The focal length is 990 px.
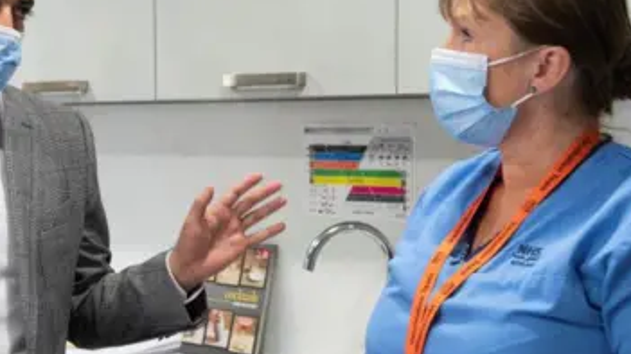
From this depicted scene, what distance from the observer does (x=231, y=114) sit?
107 inches

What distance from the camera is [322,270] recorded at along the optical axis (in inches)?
103

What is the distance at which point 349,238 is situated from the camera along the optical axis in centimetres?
258

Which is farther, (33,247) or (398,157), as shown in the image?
(398,157)

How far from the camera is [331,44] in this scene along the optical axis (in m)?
2.16

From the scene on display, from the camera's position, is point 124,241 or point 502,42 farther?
point 124,241

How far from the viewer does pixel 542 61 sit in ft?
4.15

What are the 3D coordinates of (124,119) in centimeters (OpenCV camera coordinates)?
(-56, -17, 289)

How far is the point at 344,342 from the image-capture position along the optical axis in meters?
2.59

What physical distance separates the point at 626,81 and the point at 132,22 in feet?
4.61

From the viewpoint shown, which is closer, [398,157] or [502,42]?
[502,42]

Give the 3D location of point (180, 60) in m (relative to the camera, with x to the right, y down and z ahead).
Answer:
(-0.32, -0.28, 2.35)

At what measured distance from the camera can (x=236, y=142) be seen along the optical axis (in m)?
2.71

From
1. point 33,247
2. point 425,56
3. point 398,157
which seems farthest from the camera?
point 398,157

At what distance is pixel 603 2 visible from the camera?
1251 mm

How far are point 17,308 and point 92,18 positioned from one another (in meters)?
1.17

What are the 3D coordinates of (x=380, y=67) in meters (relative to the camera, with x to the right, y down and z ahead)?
(0.14, -0.23, 2.12)

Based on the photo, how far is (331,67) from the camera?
2169 mm

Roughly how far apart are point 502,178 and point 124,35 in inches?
51.6

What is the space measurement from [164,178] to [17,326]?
1.38m

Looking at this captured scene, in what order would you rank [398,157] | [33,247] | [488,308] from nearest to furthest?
1. [488,308]
2. [33,247]
3. [398,157]

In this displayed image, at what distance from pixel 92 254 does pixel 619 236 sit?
0.91 meters

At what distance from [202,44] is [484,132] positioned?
112 cm
